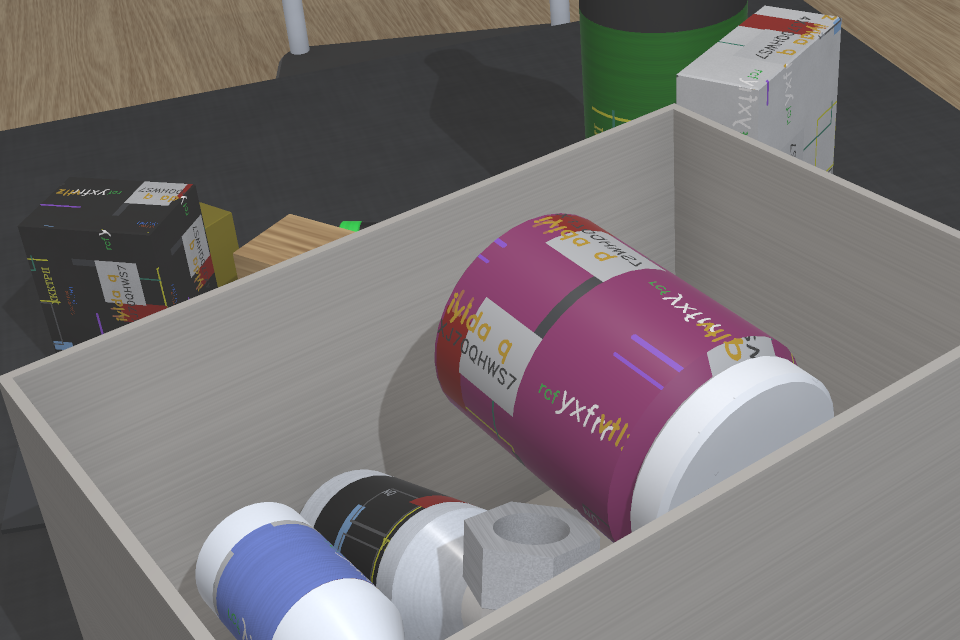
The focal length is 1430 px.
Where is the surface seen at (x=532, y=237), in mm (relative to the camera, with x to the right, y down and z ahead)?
(18, -29, 493)

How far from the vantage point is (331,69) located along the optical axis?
3.631 feet

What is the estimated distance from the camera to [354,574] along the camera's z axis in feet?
1.585

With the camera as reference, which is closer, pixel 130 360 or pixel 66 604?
pixel 130 360

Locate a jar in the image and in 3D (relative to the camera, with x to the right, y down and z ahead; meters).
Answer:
[614,373], at (0.042, 0.017, 0.443)

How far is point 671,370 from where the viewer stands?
17.09 inches

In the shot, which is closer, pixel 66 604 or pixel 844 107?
pixel 66 604

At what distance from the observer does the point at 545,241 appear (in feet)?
1.610

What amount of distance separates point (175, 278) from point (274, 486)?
8.34 inches

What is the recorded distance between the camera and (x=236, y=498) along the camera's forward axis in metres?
0.554

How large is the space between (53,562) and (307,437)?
169 millimetres

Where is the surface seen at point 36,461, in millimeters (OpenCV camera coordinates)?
(-147, 47, 474)

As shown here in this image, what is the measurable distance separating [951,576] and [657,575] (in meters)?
0.157

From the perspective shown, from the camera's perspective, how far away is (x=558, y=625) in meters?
0.378

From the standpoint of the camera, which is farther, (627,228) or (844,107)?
(844,107)

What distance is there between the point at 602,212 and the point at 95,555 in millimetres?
263

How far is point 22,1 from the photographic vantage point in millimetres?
3734

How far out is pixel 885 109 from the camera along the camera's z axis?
96.7 cm
